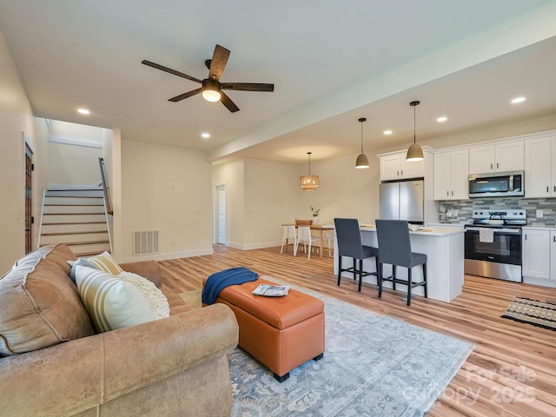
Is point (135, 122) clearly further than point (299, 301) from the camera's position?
Yes

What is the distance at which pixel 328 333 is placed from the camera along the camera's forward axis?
247 cm

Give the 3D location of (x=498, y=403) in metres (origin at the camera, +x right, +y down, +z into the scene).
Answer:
(1.38, 1.22, 1.60)

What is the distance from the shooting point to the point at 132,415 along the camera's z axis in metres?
1.03

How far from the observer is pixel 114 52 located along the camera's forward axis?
2598 millimetres

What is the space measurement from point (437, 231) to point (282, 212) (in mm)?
5332

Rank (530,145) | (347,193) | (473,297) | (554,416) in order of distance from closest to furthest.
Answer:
(554,416) → (473,297) → (530,145) → (347,193)

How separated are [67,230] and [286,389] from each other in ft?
18.1

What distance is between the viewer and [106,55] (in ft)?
8.67

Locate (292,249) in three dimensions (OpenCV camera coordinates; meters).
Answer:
(0.42, 1.19, 7.40)

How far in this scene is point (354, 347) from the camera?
2.21 meters

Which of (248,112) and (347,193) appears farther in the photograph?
(347,193)

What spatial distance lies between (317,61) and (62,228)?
5.62 metres

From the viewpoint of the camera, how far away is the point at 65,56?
2.66 metres

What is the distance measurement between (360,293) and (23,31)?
4640 mm

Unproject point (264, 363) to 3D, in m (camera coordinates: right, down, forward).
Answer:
(-0.10, 1.14, 1.88)

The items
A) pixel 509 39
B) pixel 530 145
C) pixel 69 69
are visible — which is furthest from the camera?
pixel 530 145

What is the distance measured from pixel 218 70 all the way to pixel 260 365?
2641 millimetres

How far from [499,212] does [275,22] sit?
4.97 m

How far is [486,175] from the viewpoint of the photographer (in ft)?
14.8

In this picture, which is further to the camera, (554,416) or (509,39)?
(509,39)

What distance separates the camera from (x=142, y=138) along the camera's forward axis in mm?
5613

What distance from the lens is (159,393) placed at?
1.10 metres
